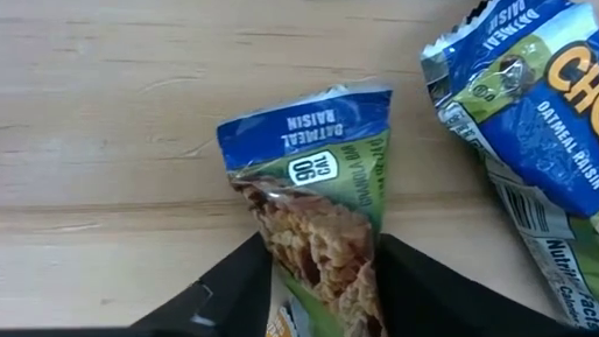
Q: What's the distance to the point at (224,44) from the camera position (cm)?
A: 8.8cm
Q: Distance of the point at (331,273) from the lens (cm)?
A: 8.5cm
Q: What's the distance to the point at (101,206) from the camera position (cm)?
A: 10.0cm
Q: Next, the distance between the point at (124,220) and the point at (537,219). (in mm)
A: 105mm
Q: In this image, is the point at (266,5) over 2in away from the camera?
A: yes
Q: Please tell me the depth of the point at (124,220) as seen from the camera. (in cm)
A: 10.1cm
